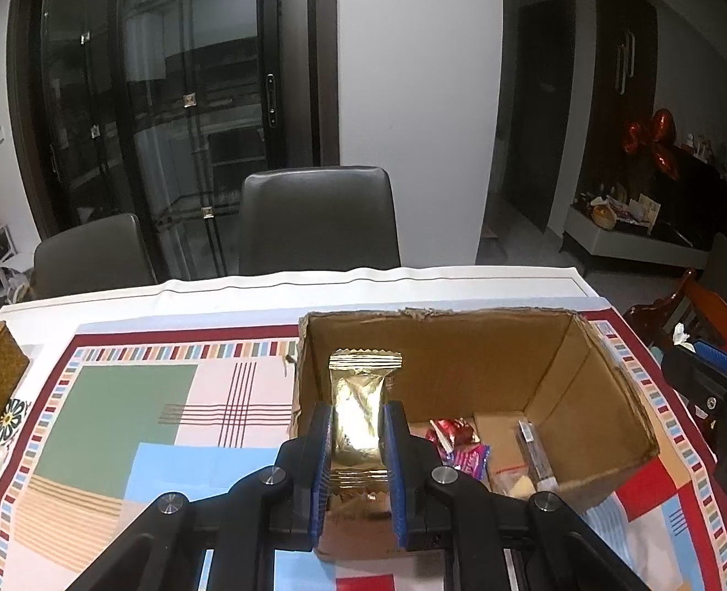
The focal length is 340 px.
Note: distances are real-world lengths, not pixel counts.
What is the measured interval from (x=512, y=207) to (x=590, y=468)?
331.1 cm

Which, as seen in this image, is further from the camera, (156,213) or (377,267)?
(156,213)

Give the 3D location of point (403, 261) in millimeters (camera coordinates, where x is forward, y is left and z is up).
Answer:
(1459, -175, 149)

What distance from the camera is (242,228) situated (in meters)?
0.793

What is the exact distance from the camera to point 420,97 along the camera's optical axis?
1060 millimetres

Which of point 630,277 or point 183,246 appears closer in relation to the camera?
point 183,246

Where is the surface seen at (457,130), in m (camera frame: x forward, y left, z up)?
(1.138, -0.354, 0.628)

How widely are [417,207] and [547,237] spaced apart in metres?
1.790

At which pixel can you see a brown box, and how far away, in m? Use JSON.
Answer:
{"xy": [471, 353], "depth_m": 0.273}

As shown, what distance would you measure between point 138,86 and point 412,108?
1.122 meters

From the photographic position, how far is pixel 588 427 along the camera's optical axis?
0.224 m

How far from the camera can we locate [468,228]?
139.0 cm

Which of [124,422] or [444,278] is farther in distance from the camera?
[444,278]

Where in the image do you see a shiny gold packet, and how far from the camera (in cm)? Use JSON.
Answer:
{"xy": [361, 414], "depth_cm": 11.8}

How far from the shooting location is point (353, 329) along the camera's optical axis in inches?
9.86

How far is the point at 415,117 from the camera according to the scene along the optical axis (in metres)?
1.107

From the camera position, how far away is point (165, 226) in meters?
1.386

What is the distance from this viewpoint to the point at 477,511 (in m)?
0.059

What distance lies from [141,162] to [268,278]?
116.3cm
